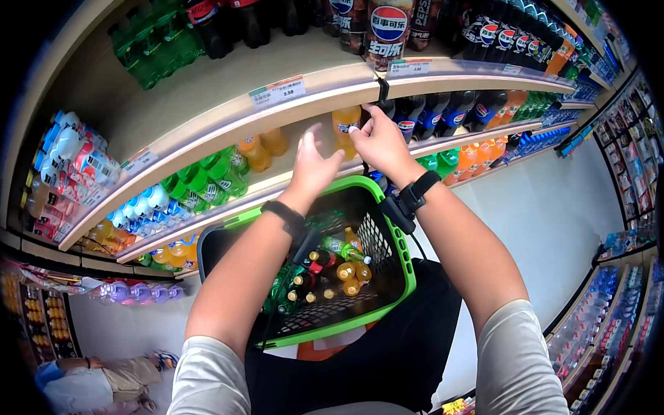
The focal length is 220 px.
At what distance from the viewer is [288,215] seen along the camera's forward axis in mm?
315

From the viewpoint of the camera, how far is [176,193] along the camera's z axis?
0.45 meters

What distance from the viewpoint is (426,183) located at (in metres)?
0.28

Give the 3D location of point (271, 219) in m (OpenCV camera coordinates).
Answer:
(-0.086, 0.017, 0.308)

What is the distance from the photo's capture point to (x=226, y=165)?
1.556 ft

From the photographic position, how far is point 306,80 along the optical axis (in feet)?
1.03

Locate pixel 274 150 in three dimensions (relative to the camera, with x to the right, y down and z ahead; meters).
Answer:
(-0.158, -0.159, 0.590)

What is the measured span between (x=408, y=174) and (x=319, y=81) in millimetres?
200

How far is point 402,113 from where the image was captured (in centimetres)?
47.8

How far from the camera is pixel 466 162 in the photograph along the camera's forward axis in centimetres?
78.7

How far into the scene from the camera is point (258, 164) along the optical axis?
0.56 metres

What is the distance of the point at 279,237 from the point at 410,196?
7.52 inches

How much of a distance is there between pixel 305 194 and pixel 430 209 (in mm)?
186

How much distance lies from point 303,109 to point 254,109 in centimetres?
7.4

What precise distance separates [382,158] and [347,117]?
6.81 inches

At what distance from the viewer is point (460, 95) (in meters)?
0.44

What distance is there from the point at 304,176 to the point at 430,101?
38.0cm

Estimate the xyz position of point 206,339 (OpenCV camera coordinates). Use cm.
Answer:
(-14.8, 15.3, 19.6)
